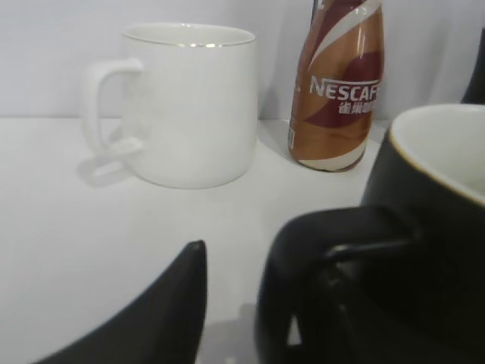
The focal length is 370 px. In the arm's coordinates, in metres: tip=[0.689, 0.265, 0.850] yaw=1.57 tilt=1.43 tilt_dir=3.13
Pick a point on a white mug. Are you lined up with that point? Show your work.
White mug: at (189, 120)
Where the gripper would land if lowered straight down: (242, 347)
Offset right in the image ≈ -0.034 m
Offset up in the image ≈ 0.110 m
Image right, in the arm's axes = (cos(yaw), sin(yaw)) = (cos(1.57), sin(1.57)) = (0.001, 1.000)
Image up, in the arm's axes = (-sin(yaw), cos(yaw)) = (-1.000, 0.001)
Move = offset right × image right + offset up × image up = -0.034 × (0.001, 1.000) + 0.110 × (-1.000, 0.001) = (-0.110, -0.034) m
New position = tip + move = (0.689, 0.265) + (-0.110, -0.034) = (0.579, 0.231) m
Distance to move = √((-0.110)² + (-0.034)²) = 0.115 m
Lined up (within 0.02 m)? 0.115 ≥ 0.02, so no
